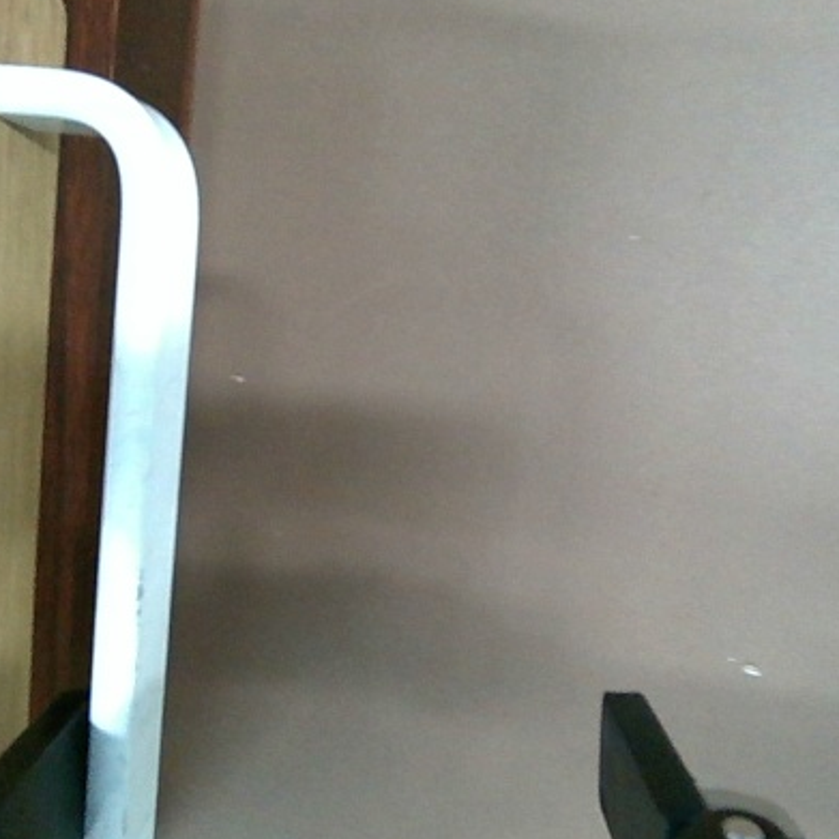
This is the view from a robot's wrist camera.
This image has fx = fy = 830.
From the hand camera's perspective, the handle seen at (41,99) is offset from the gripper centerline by 11.6cm up.
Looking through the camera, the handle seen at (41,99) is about 13.3cm away.
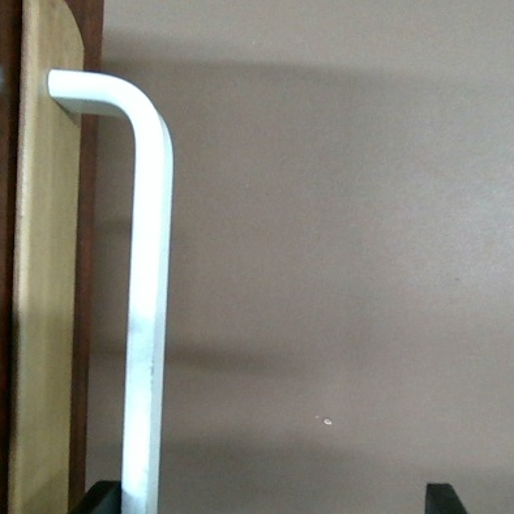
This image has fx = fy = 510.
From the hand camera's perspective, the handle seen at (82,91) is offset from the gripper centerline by 12.7cm up.
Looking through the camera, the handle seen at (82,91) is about 13.8cm away.
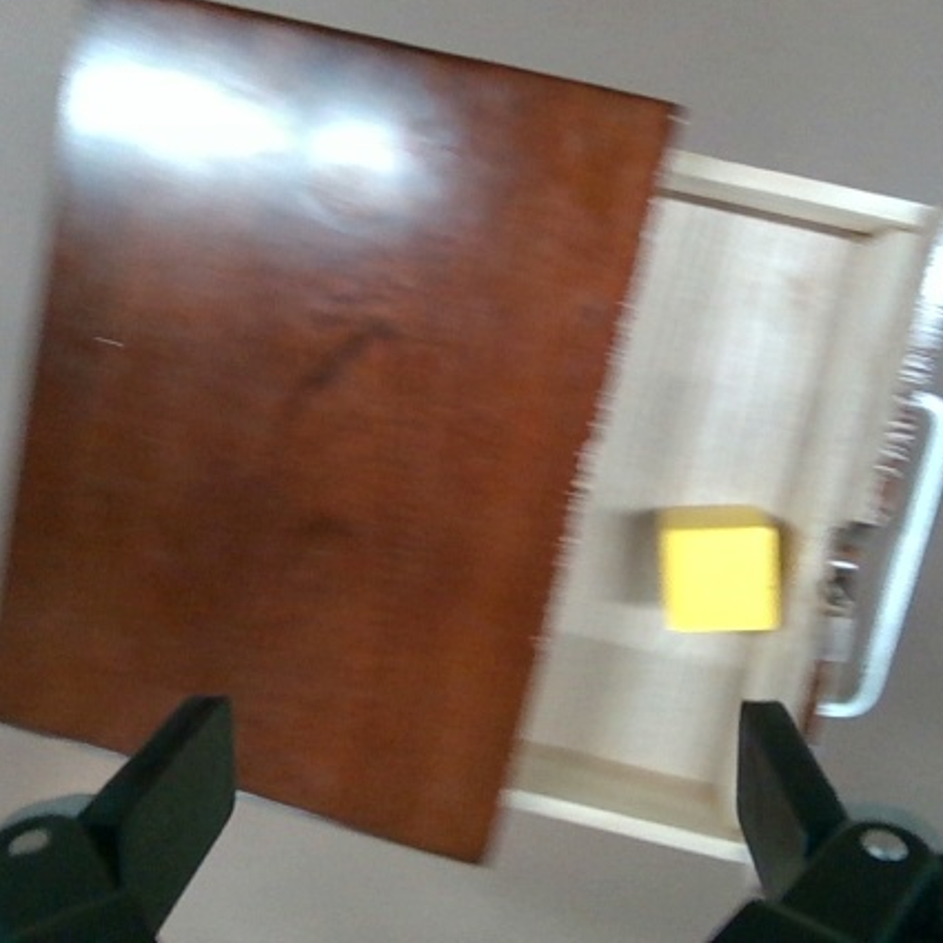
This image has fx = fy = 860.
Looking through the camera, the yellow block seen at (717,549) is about 39.6cm away.
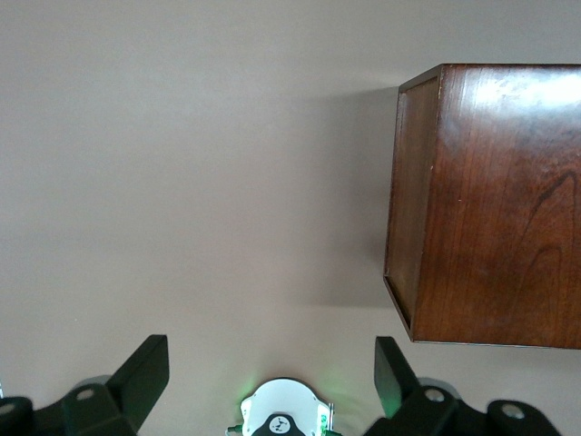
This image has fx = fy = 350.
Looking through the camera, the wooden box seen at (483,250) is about 42.7cm away.
